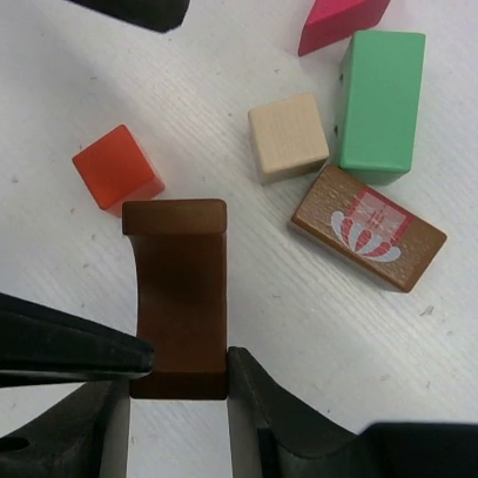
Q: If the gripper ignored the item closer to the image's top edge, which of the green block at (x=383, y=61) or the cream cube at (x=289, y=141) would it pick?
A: the cream cube
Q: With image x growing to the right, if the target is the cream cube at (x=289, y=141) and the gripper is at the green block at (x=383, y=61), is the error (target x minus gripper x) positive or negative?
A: negative
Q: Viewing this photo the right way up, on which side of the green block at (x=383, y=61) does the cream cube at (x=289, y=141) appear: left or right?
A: left
